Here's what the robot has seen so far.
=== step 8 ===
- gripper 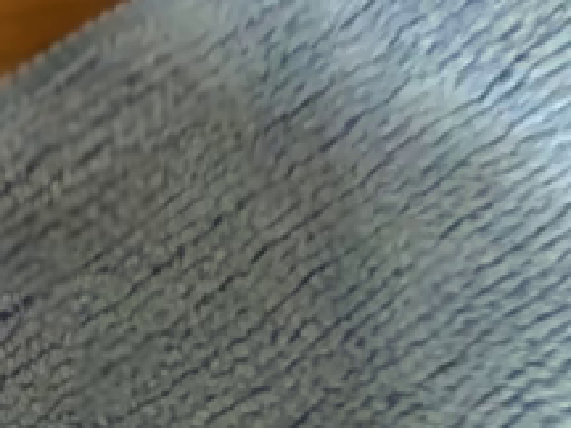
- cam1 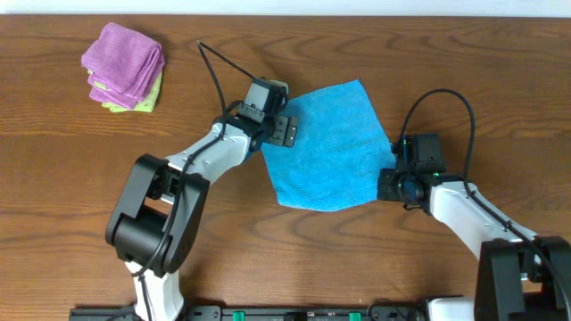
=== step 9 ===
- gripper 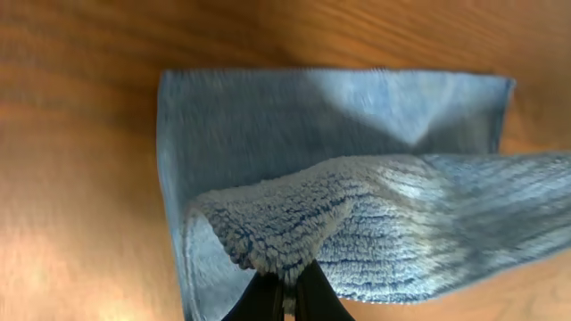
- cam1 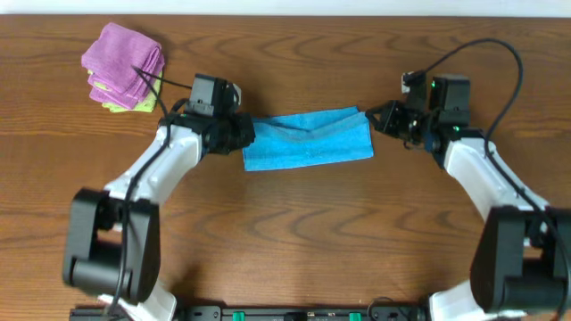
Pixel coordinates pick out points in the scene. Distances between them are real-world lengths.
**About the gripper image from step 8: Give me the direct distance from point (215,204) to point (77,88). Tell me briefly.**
roughly 1.1 inches

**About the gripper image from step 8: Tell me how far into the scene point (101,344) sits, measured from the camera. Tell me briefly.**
Roughly 4.8 inches.

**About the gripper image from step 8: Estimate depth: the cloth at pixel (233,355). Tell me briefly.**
5.1 inches or so.

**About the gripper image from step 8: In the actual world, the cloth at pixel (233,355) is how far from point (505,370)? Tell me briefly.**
Straight line: 1.7 inches.

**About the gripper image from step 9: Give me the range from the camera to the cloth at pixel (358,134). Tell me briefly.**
Its depth is about 7.8 inches.

